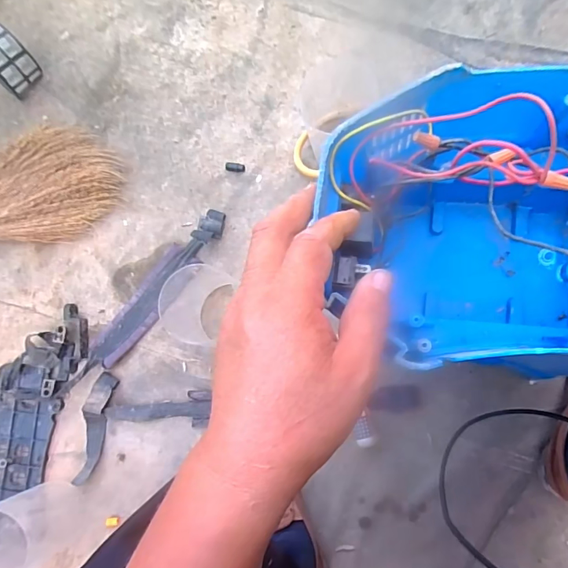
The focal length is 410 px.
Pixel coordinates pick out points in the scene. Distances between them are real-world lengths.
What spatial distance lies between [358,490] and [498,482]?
0.225 m

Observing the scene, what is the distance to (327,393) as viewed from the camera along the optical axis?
0.598 ft

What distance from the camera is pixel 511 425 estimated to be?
596 mm

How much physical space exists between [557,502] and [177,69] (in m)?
0.998

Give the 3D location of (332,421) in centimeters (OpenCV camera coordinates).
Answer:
(2.3, 6.4, 18.3)

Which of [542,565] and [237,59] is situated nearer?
[542,565]

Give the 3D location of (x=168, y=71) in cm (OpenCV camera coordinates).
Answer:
(-20.7, -39.1, 84.1)

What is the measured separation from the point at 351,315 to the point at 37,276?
79.4 cm

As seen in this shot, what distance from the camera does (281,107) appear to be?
31.31 inches

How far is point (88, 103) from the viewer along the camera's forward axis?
86.5 centimetres

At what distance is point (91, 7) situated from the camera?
35.33 inches

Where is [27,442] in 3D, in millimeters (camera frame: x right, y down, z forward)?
(-459, 294, 786)

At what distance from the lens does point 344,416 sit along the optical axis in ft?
0.610

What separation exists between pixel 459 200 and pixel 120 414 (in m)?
0.671

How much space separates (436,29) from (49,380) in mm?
938

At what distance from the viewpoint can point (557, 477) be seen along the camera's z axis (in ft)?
1.760

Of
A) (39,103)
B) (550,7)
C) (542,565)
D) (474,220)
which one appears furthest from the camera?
(39,103)

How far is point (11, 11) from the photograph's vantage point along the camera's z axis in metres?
0.933

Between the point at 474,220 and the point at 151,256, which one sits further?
the point at 151,256

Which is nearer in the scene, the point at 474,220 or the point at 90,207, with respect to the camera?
the point at 474,220

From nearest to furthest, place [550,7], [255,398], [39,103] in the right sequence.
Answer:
[255,398] → [550,7] → [39,103]

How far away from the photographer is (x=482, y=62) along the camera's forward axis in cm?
72.8

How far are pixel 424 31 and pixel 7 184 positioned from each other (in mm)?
796
